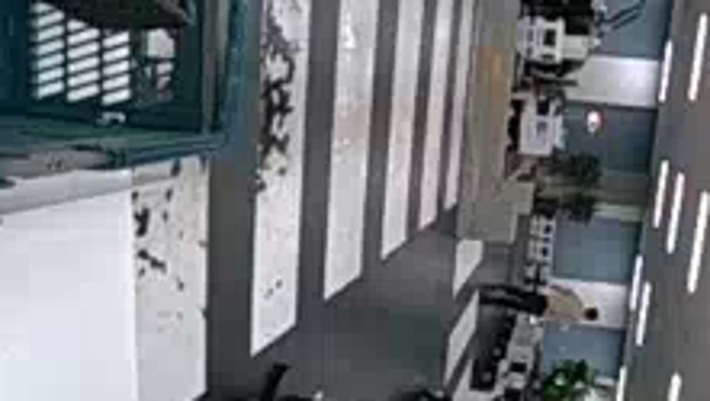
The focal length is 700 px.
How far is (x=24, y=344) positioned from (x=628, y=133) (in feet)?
42.54

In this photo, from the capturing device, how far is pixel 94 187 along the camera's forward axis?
0.57 meters

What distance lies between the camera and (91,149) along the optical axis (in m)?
0.36

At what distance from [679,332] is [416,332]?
15.480 ft

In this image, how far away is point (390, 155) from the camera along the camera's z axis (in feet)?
13.67

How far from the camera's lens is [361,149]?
363.1 cm

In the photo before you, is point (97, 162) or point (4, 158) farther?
point (97, 162)

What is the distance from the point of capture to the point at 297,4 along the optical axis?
271.9cm

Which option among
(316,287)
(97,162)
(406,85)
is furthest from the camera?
(406,85)

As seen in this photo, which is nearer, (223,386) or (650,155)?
(223,386)

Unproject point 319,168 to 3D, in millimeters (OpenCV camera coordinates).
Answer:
(-141, -140, 3122)

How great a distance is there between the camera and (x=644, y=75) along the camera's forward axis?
12.14 meters

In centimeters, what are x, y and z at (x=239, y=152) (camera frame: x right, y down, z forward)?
(-37.6, -16.1, 242.9)

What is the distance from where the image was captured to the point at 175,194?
6.882ft

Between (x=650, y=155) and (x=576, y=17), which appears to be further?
(x=650, y=155)

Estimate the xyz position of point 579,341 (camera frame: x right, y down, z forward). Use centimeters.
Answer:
(432.6, 271.3, 1284.5)

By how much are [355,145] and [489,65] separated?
3.93 meters

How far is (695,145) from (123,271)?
975.7cm

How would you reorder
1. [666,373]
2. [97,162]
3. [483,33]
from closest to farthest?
[97,162] < [483,33] < [666,373]

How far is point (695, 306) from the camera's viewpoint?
299.89 inches

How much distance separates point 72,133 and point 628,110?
42.714ft

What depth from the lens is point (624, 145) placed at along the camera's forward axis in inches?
486.36

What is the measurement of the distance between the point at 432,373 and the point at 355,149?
11.481 feet
